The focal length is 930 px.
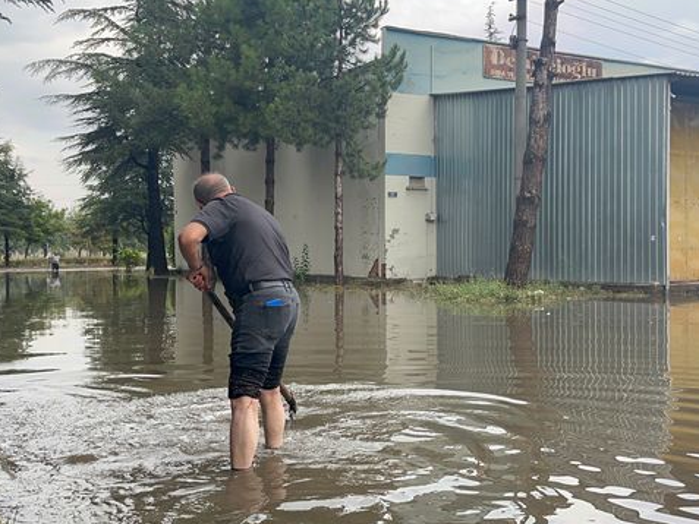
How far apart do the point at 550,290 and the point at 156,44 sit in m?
16.5

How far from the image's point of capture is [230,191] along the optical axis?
564cm

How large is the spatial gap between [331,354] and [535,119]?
10.7 m

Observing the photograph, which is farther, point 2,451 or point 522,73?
point 522,73

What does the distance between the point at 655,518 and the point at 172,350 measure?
7.79m

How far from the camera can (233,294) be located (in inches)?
216

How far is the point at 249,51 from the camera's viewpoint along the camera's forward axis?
951 inches

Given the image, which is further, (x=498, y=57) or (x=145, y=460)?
(x=498, y=57)

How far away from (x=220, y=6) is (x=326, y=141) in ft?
15.7

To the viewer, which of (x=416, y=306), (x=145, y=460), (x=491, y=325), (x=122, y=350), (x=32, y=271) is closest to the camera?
(x=145, y=460)

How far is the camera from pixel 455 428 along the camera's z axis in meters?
6.39

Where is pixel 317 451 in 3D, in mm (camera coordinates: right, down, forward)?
(-199, 1175, 5773)

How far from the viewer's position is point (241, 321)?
5380mm

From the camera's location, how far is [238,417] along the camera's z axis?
17.3 ft

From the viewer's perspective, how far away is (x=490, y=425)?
6449 mm

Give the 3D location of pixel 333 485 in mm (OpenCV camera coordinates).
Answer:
(-86, 1197, 4990)

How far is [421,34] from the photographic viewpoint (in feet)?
90.0

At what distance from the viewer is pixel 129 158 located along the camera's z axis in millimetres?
37222

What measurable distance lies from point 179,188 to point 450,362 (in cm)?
2895

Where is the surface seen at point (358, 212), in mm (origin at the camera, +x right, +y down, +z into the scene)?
(250, -1382, 26185)

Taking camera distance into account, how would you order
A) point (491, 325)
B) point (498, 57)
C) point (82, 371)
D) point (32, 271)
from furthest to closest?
point (32, 271) > point (498, 57) > point (491, 325) > point (82, 371)

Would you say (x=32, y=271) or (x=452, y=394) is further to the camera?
(x=32, y=271)

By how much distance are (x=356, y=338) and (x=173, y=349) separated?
2.39 metres
